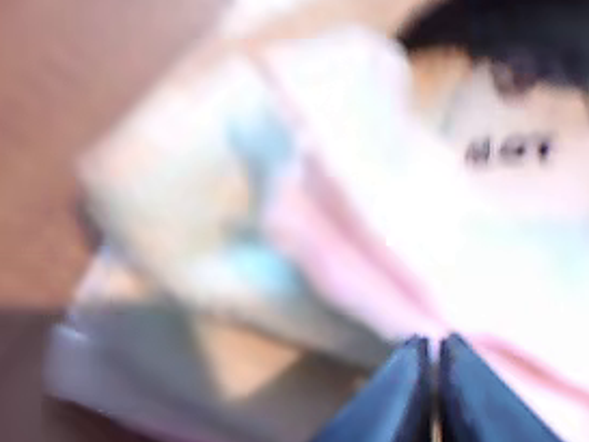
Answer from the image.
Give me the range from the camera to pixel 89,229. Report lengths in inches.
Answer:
about 8.4 in
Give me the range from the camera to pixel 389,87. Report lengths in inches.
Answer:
about 7.4 in
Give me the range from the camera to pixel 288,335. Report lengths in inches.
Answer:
about 6.8 in
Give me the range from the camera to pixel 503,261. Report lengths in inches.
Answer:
about 6.5 in
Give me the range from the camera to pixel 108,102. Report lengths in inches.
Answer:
about 8.9 in
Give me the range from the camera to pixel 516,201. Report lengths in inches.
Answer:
about 7.0 in
